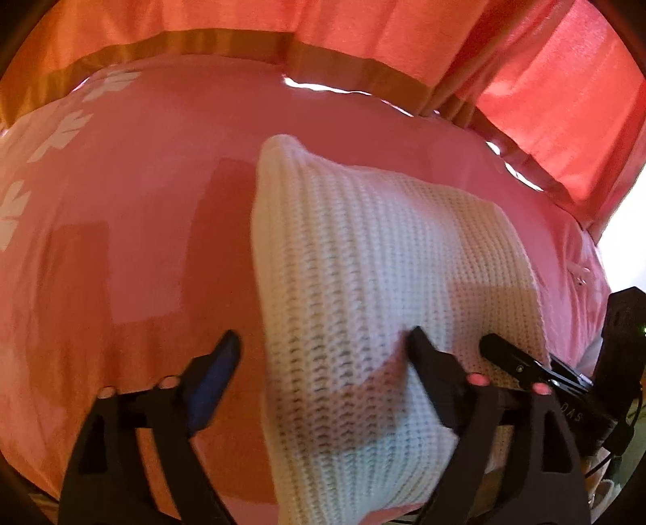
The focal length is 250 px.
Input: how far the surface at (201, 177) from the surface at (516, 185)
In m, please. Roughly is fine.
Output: About 0.66 m
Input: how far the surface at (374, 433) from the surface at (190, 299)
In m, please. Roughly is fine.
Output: About 0.14 m
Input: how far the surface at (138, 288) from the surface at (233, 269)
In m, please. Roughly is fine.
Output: About 0.08 m
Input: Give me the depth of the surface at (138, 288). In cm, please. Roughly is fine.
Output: About 15 cm
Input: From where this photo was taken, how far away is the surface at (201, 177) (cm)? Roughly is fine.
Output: About 20 cm
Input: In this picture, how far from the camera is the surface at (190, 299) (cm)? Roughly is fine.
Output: About 16 cm
